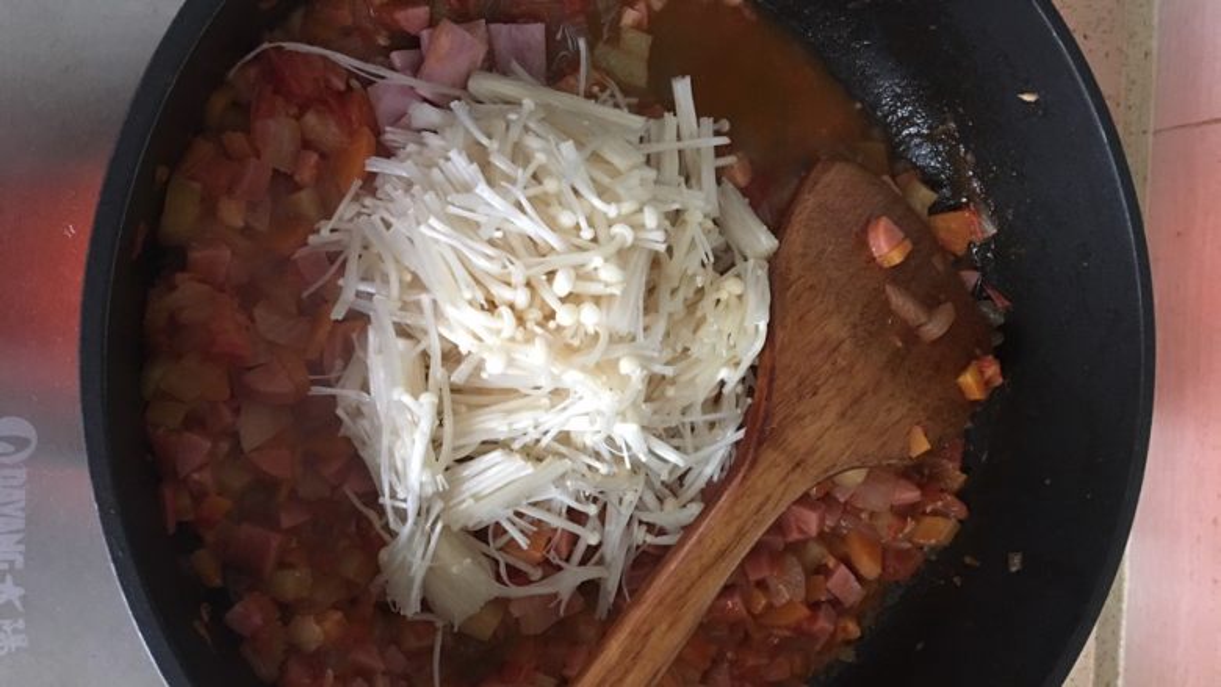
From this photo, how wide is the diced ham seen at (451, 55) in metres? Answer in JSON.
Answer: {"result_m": 0.017}
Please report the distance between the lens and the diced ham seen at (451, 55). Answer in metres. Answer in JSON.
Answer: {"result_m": 0.472}
